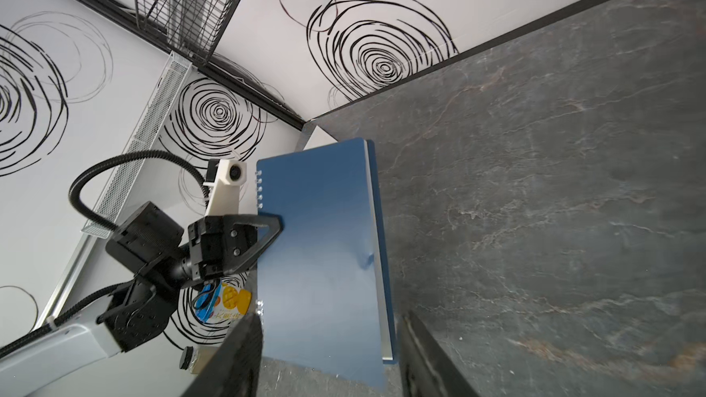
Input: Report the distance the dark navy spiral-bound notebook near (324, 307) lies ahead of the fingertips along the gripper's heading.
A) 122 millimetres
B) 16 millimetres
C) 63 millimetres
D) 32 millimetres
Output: A) 122 millimetres
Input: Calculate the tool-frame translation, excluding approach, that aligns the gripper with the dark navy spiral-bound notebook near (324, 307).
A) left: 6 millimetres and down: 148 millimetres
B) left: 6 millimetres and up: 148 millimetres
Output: A) left: 6 millimetres and down: 148 millimetres
